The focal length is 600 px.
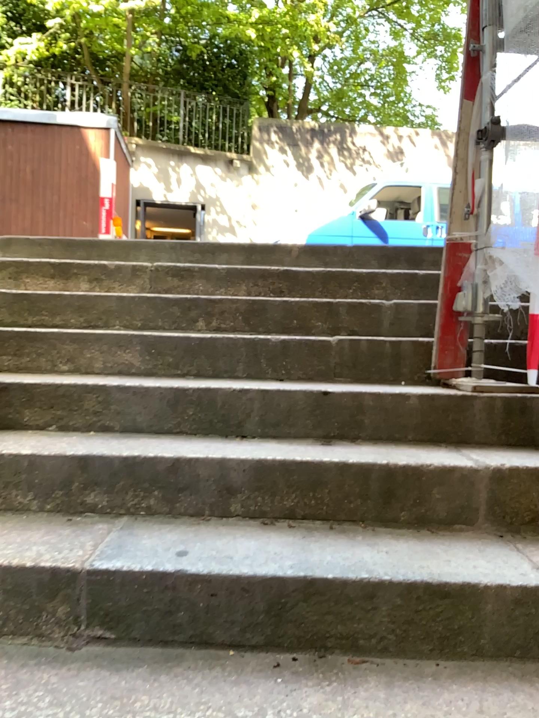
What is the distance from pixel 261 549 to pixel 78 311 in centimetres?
154

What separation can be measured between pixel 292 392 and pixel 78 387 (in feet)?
2.32

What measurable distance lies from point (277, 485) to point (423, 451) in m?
0.46

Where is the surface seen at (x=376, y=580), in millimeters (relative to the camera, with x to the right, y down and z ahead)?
(228, 484, 1303)

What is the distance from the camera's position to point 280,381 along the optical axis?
2.25m

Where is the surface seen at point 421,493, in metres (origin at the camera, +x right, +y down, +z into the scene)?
(0.41, 0.37, 1.64)

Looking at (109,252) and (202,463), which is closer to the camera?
(202,463)

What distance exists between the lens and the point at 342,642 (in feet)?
4.30

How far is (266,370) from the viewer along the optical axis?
2.27 m

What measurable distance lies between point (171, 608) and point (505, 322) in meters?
1.57

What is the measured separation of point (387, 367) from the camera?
227 centimetres

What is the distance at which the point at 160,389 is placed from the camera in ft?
6.53

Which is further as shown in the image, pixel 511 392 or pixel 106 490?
pixel 511 392

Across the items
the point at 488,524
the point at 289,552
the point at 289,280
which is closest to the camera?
the point at 289,552

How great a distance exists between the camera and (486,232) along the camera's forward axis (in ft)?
6.77

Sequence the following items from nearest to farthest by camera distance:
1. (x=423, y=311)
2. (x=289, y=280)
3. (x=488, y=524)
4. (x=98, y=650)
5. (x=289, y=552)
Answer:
(x=98, y=650), (x=289, y=552), (x=488, y=524), (x=423, y=311), (x=289, y=280)

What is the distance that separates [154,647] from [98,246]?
2075 mm

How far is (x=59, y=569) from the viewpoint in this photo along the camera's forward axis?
1317mm

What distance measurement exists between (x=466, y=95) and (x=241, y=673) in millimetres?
1938

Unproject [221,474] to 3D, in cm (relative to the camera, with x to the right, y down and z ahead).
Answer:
(-13, 32, 165)

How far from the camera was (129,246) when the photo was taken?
9.68 ft

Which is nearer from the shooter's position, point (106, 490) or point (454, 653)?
point (454, 653)

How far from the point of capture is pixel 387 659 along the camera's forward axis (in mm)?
1289
